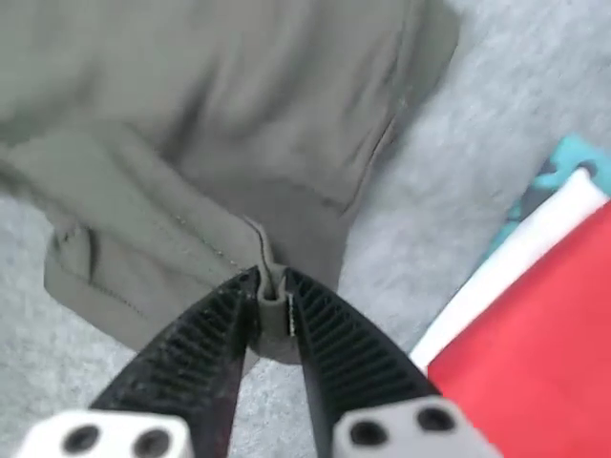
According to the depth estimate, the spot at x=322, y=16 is 192 mm from the camera.
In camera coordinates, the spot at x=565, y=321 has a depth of 180 mm.
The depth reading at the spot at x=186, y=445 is 71 mm.
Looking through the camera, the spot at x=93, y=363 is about 228 mm away.
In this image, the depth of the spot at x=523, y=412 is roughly 186 mm.
